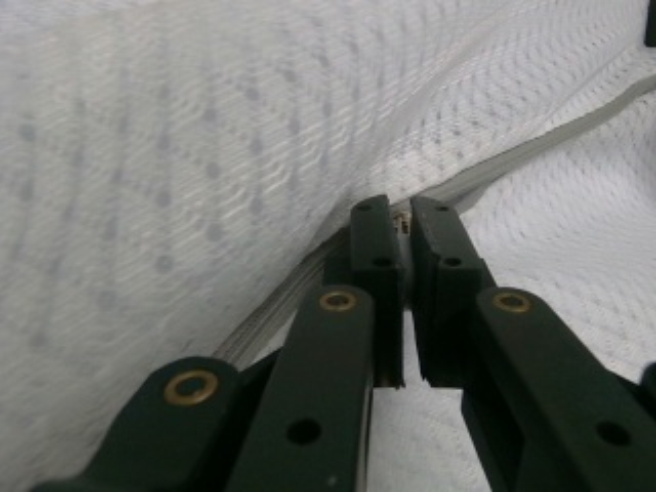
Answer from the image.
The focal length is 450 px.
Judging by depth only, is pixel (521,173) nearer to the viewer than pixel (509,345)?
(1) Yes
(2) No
2
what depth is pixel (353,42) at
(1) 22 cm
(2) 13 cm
2
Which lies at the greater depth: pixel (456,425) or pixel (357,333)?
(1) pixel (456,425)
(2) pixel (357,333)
1
